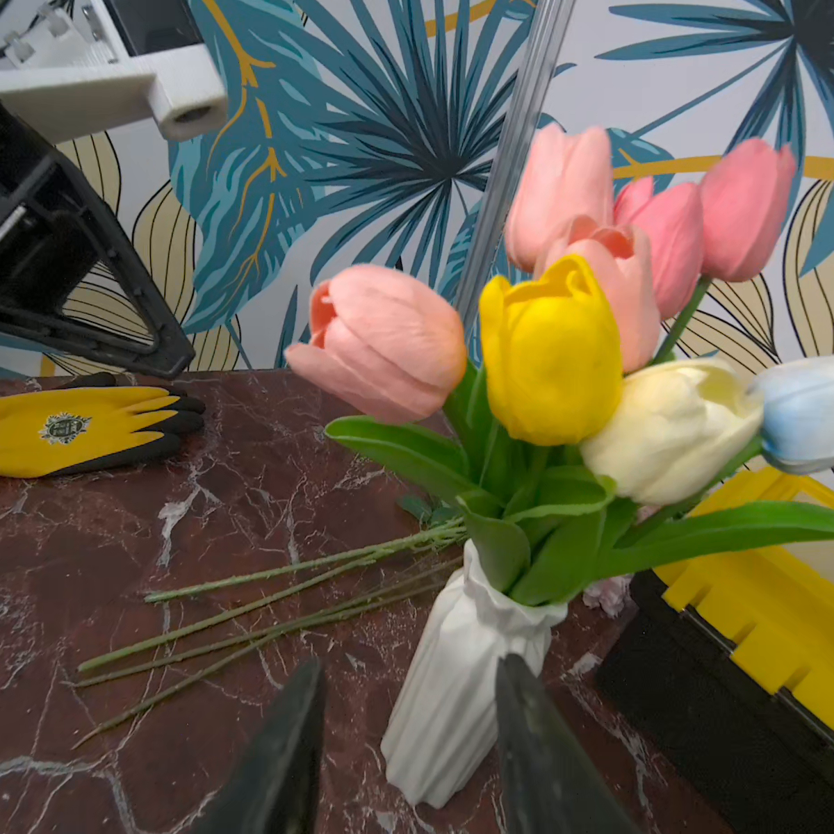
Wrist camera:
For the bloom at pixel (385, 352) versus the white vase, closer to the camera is the bloom.
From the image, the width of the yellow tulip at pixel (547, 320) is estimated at 3.1 centimetres.
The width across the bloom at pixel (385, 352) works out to 4.0 centimetres.
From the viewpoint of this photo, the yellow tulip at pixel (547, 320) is 10.1 centimetres away.
